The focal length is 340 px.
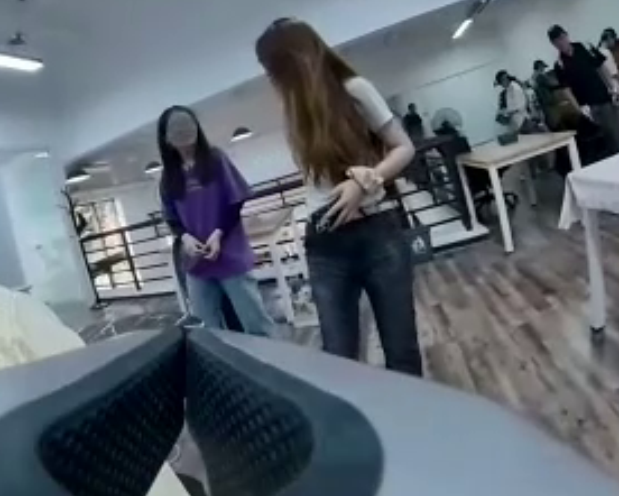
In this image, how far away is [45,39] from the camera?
9.970 ft

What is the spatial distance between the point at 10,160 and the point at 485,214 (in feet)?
22.065

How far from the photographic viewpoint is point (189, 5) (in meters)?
3.385

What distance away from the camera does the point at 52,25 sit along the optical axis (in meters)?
2.892

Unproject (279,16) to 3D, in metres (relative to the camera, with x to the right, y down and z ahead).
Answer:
(-0.181, -2.636, 3.384)

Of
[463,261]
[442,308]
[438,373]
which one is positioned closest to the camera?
[438,373]

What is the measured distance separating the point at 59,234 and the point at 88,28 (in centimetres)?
331.1

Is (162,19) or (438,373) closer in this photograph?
(438,373)

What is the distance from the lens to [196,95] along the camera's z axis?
3724 mm

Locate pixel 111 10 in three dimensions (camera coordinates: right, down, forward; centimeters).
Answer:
(-252.1, -324.2, 327.1)

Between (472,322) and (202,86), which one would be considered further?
(202,86)

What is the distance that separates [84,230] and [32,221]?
93.1cm

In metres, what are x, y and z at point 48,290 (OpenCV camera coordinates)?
(-3.696, 0.838, 4.027)

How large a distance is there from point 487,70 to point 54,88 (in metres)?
8.562

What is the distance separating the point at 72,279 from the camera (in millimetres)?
4481

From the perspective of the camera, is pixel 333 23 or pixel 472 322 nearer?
pixel 472 322

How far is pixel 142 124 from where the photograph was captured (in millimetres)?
3910

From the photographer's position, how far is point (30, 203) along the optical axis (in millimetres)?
3738

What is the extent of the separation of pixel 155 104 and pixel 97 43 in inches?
59.09

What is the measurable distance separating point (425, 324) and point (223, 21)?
12.506 feet

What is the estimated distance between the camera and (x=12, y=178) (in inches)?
134.92

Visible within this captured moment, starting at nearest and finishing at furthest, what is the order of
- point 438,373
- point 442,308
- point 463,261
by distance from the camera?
point 438,373 < point 442,308 < point 463,261

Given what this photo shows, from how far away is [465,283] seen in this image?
304.5cm
